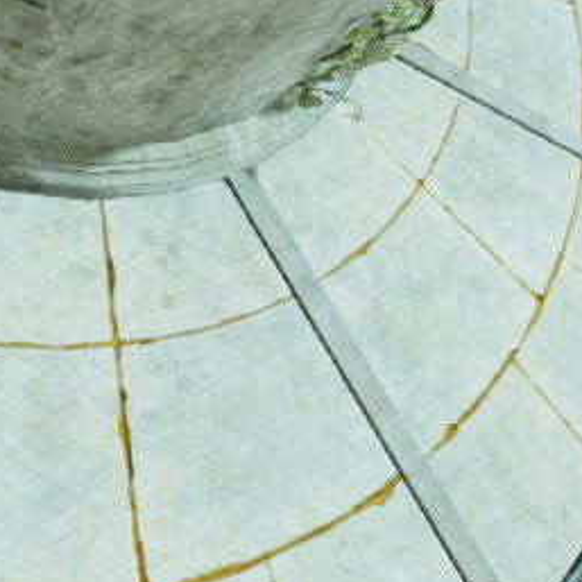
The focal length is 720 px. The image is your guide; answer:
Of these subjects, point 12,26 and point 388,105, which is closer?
point 12,26

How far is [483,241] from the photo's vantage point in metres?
6.50

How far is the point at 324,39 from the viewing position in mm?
4207

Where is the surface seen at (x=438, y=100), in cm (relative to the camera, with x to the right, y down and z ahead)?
(129, -175, 663)

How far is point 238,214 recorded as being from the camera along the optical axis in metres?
5.34

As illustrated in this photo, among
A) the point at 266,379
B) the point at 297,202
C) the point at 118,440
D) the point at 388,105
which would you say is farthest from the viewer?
the point at 388,105

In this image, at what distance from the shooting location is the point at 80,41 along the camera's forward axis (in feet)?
11.1

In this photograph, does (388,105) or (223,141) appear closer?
(223,141)

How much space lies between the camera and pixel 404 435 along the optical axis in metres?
5.61

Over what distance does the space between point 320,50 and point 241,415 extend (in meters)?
2.43

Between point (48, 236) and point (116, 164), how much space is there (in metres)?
0.67

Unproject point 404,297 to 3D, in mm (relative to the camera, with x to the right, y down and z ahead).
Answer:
(829, 2, 5934)

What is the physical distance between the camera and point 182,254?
504 centimetres

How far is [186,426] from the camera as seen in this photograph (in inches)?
190

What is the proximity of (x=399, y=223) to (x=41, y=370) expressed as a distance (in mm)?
3101

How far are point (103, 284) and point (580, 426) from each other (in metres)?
4.06

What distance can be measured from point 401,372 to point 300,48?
8.69 ft

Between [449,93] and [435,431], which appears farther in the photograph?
[449,93]

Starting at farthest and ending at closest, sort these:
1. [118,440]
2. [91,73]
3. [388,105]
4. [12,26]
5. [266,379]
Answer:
[388,105] > [266,379] > [118,440] > [91,73] > [12,26]

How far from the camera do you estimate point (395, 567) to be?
5389 mm

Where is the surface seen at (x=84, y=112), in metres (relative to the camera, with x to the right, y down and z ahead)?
(-1.25, -1.09, 4.16)

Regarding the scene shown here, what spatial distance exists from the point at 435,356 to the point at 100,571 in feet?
9.56

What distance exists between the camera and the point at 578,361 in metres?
6.70
